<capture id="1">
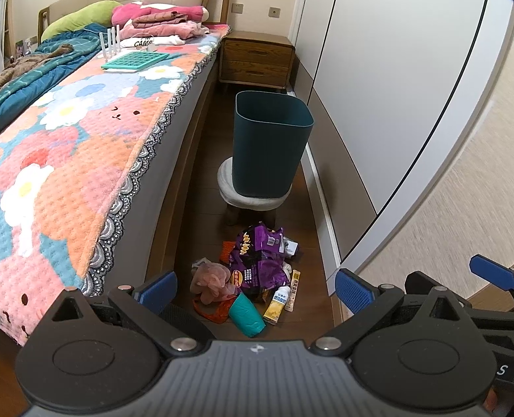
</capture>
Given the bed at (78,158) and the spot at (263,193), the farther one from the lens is the spot at (263,193).
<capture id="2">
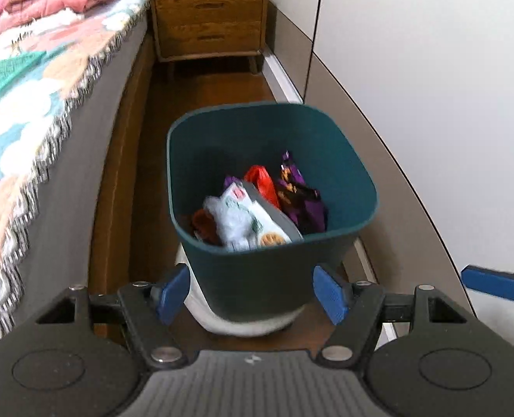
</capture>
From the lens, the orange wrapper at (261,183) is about 17.0 inches away.
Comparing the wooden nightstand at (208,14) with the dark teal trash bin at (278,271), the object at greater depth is the wooden nightstand.
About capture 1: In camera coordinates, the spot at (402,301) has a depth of 3.0 inches.
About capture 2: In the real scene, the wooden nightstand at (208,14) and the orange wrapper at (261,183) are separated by 38.9 inches, point to point.
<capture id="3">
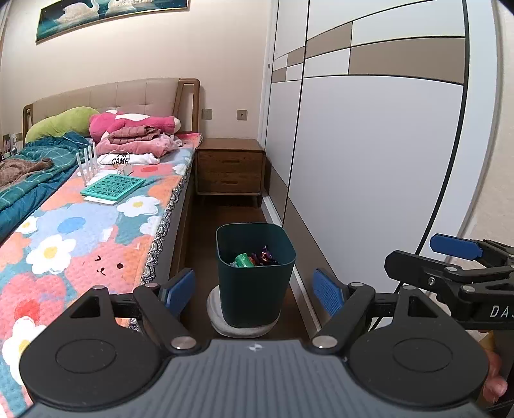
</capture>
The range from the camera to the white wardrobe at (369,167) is 21.8 inches.
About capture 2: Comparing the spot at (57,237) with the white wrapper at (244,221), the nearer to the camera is the spot at (57,237).
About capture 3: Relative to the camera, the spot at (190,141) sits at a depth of 65.3 inches.
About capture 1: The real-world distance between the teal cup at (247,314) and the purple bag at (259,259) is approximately 6.6 inches.
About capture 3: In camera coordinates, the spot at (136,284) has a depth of 18.5 inches.
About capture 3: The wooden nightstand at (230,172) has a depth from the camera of 65.3 inches.
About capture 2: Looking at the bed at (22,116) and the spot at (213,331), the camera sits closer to the bed at (22,116).
